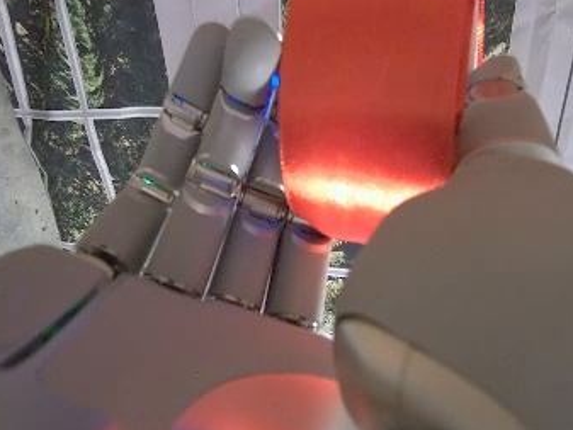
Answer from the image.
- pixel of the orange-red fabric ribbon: 381,77
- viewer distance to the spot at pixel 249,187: 11.6 cm
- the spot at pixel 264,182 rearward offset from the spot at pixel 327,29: 2.6 cm
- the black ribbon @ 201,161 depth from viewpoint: black ribbon not visible
